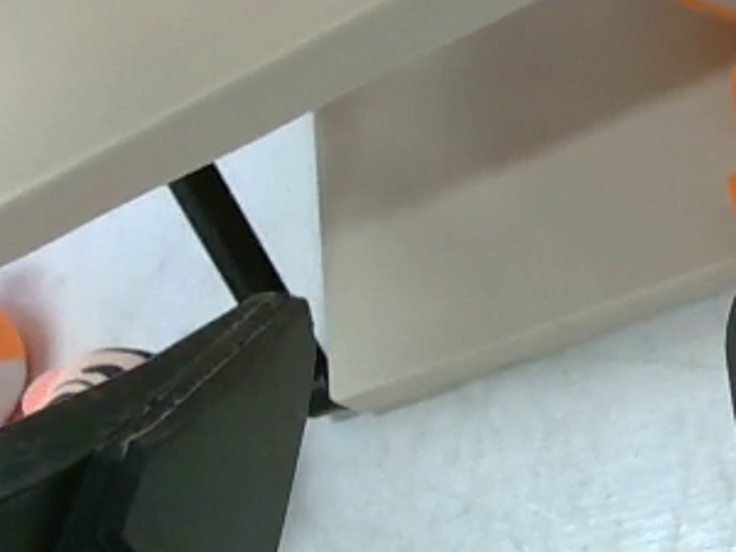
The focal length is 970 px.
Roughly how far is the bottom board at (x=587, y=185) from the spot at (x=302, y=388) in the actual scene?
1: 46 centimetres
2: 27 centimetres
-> 2
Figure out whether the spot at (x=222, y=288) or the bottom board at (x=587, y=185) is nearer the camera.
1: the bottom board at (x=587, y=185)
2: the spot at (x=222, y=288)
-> 1
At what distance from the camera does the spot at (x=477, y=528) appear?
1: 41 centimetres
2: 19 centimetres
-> 1
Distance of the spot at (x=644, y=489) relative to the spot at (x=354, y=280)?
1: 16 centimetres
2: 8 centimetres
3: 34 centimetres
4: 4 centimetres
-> 1
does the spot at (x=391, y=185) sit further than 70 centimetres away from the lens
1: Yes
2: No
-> 2
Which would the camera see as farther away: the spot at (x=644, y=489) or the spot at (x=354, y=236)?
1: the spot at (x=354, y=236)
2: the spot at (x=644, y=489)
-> 1
